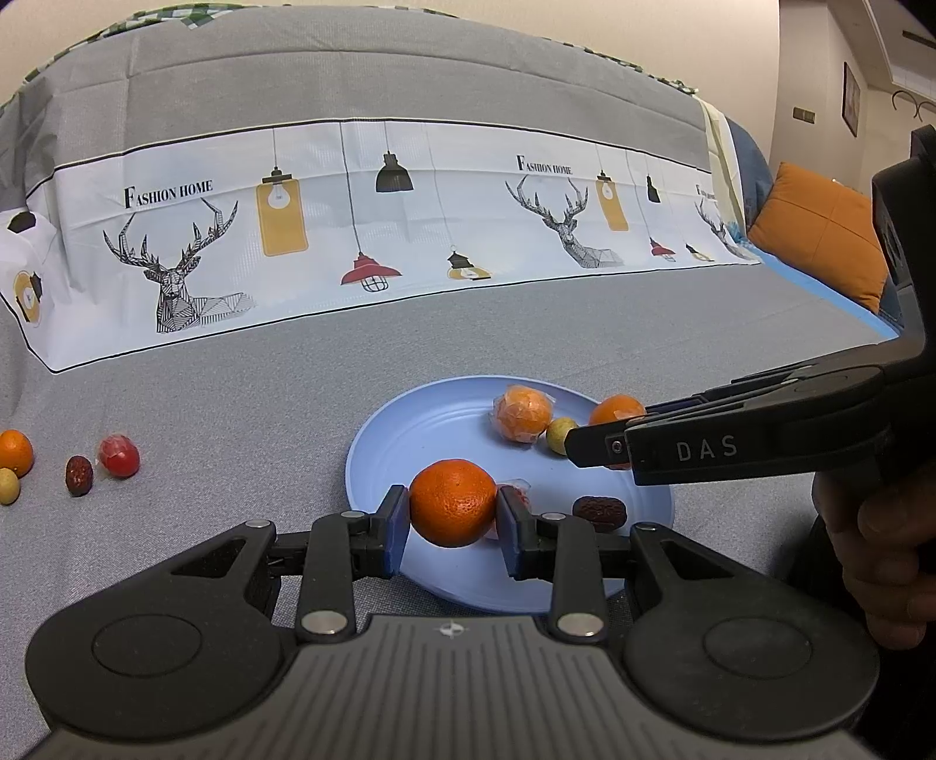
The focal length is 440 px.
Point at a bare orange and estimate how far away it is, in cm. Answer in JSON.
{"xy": [453, 494], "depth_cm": 15.1}
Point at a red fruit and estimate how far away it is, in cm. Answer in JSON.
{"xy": [118, 455], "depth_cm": 23.1}
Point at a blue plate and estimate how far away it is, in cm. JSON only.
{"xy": [437, 420], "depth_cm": 31.7}
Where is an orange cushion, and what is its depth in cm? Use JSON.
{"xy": [794, 217], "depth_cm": 102.6}
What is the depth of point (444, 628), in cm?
6.0
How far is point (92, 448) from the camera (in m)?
0.26
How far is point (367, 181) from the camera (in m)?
0.56
